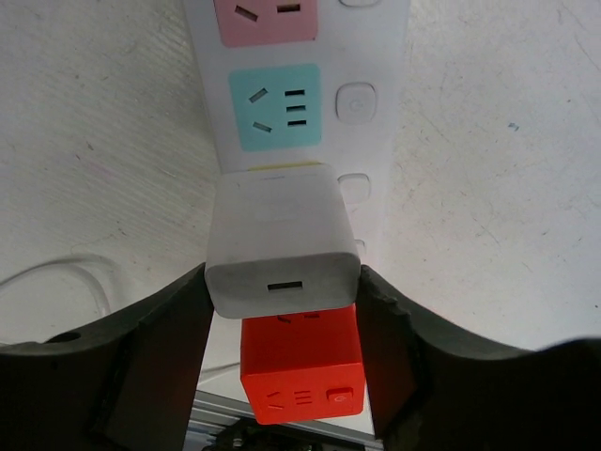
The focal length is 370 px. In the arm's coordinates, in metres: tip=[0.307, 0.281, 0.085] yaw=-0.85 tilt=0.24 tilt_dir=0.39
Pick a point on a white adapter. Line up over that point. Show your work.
White adapter: pixel (283, 257)
Going straight down, the gripper lands at: (285, 272)
Gap right in the image ≈ -0.001 m
Gap up in the image ≈ 0.022 m
Image right, in the arm's axes = (cos(yaw), sin(yaw)) = (cos(-0.85), sin(-0.85)) = (0.660, -0.751)
Image up, in the arm's axes = (-sin(yaw), cos(yaw)) = (0.751, 0.660)
Move = gap right × image right + gap up × image up = -0.001 × (0.660, -0.751) + 0.022 × (0.751, 0.660) = (0.016, 0.015) m
Goal = tip + move = (0.307, 0.281) + (0.016, 0.015) = (0.323, 0.296) m
Distance to move = √(0.016² + 0.015²) = 0.022 m
Lined up already (within 0.02 m)? 0.022 ≥ 0.02, so no
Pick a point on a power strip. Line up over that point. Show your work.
Power strip: pixel (301, 74)
Going straight down, the gripper lands at: (285, 272)
Gap right in the image ≈ 0.008 m
Gap up in the image ≈ 0.067 m
Image right, in the arm's axes = (cos(yaw), sin(yaw)) = (cos(-0.85), sin(-0.85)) = (0.660, -0.751)
Image up, in the arm's axes = (-sin(yaw), cos(yaw)) = (0.751, 0.660)
Move = gap right × image right + gap up × image up = 0.008 × (0.660, -0.751) + 0.067 × (0.751, 0.660) = (0.056, 0.038) m
Goal = tip + move = (0.307, 0.281) + (0.056, 0.038) = (0.363, 0.319) m
Distance to move = √(0.056² + 0.038²) = 0.068 m
Lined up already (within 0.02 m)? 0.068 ≥ 0.02, so no
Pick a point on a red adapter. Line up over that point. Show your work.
Red adapter: pixel (301, 365)
Going straight down, the gripper lands at: (285, 272)
Gap right in the image ≈ 0.007 m
Gap up in the image ≈ -0.047 m
Image right, in the arm's axes = (cos(yaw), sin(yaw)) = (cos(-0.85), sin(-0.85)) = (0.660, -0.751)
Image up, in the arm's axes = (-sin(yaw), cos(yaw)) = (0.751, 0.660)
Move = gap right × image right + gap up × image up = 0.007 × (0.660, -0.751) + (-0.047) × (0.751, 0.660) = (-0.031, -0.036) m
Goal = tip + move = (0.307, 0.281) + (-0.031, -0.036) = (0.276, 0.245) m
Distance to move = √((-0.031)² + (-0.036)²) = 0.048 m
Lined up already (within 0.02 m)? 0.048 ≥ 0.02, so no
